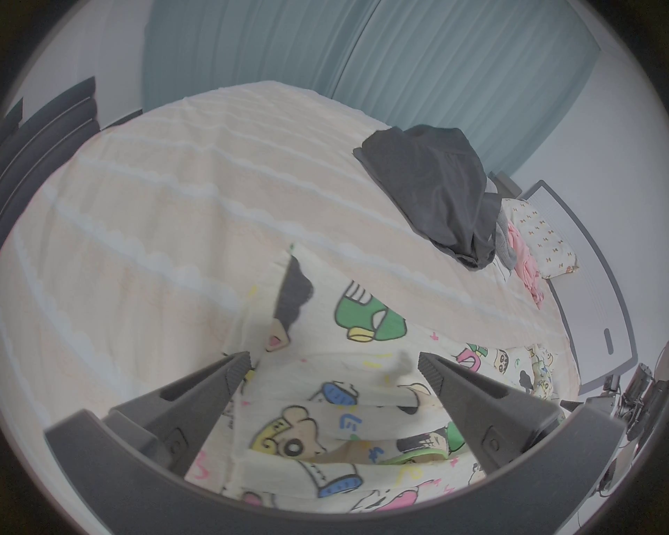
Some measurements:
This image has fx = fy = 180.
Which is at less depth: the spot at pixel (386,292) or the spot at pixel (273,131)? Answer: the spot at pixel (386,292)
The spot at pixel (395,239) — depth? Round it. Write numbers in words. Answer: twenty-one centimetres
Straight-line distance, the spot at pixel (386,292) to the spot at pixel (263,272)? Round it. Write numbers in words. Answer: ten centimetres
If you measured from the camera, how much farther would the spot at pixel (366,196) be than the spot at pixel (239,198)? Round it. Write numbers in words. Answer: nine centimetres
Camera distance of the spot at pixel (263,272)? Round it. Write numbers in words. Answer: twelve centimetres
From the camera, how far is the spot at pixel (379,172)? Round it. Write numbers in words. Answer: twenty-seven centimetres
